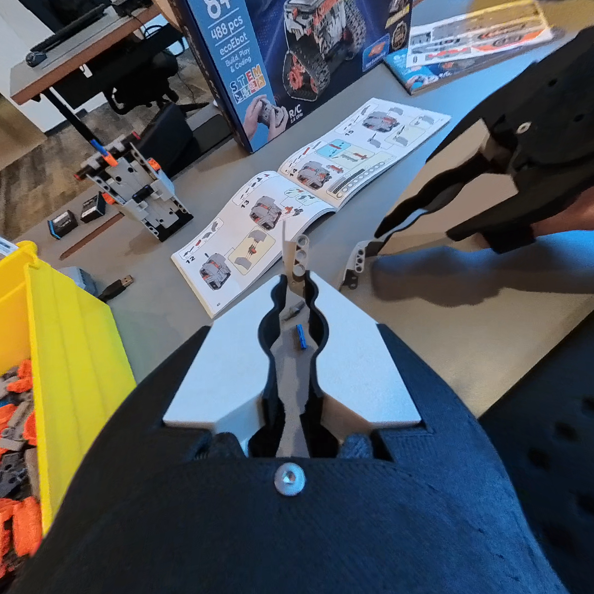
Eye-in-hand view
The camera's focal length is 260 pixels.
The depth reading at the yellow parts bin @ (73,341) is 214 mm.
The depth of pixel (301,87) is 375 mm.
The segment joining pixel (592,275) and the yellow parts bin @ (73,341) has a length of 406 mm.
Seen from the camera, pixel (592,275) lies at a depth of 189 mm.
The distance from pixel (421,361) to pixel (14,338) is 404 mm.
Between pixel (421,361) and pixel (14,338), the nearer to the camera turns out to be pixel (421,361).
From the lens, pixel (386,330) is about 93 mm away.
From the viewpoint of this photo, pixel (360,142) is 337 mm away.
